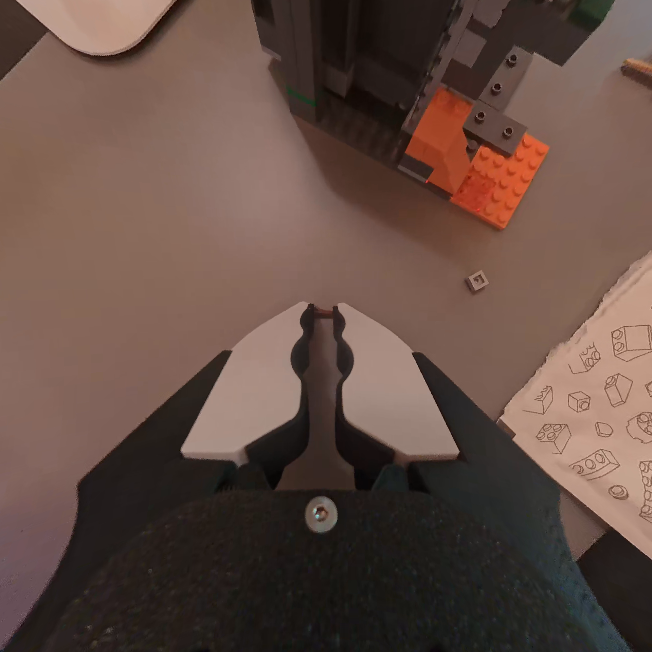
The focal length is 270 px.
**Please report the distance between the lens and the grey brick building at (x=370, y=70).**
12.7cm

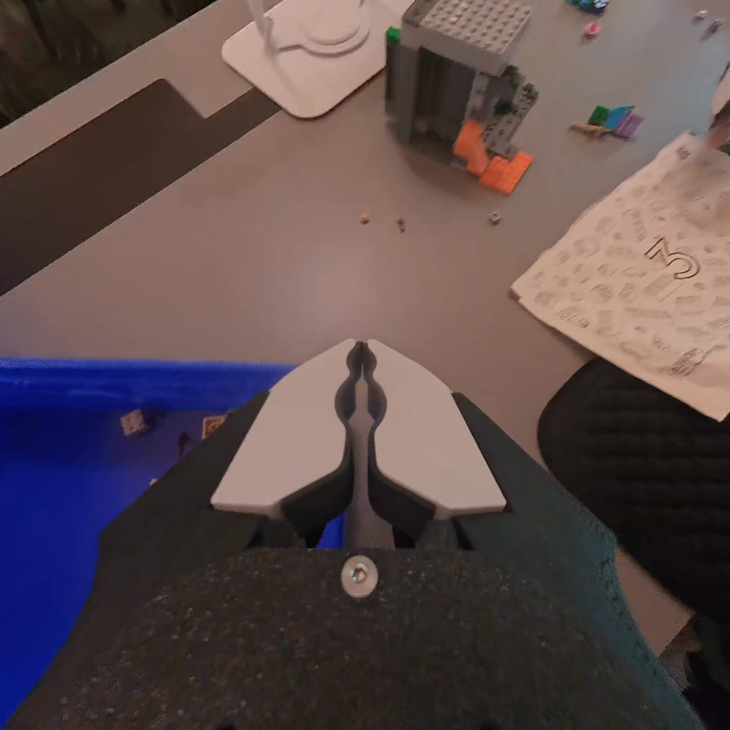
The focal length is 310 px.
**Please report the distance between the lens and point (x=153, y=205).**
31.1cm

